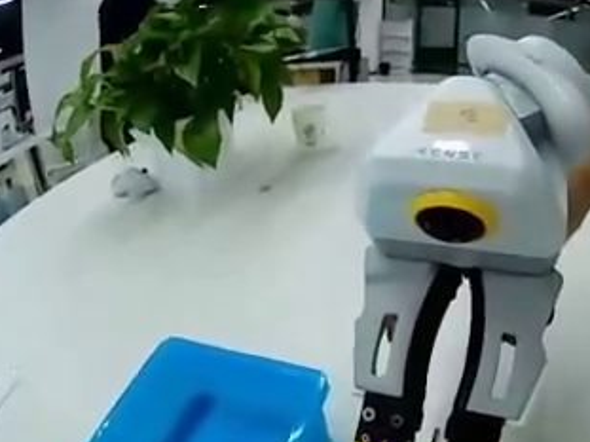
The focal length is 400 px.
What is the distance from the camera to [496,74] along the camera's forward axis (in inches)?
4.96

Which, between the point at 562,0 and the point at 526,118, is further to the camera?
the point at 562,0

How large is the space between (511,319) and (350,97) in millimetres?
1280

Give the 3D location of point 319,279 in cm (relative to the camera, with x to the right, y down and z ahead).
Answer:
(2.3, 5.6, 38.2)

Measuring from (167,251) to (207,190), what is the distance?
0.189 meters

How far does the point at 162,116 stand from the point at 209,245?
0.612 ft

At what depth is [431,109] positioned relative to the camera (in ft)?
0.400

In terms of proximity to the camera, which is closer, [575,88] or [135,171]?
[575,88]

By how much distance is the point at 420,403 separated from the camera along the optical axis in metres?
0.146

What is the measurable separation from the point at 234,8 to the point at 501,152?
1.803 ft

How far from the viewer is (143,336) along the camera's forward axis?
34.7 cm

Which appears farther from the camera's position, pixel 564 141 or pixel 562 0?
pixel 562 0

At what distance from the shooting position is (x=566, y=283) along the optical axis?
313mm

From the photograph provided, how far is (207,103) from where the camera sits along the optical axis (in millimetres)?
530

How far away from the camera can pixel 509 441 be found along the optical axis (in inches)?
7.46

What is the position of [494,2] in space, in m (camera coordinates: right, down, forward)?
(2.655, -3.475, 4.913)

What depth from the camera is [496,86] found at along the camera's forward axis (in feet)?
0.404

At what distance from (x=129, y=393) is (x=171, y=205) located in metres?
0.438

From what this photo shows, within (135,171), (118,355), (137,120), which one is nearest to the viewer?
(118,355)

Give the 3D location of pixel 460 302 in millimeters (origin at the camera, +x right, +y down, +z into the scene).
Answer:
(141, 69, 318)

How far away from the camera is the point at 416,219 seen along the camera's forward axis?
0.124 m

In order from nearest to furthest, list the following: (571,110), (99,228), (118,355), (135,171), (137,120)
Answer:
(571,110) → (118,355) → (137,120) → (99,228) → (135,171)

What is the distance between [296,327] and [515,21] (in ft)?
20.787
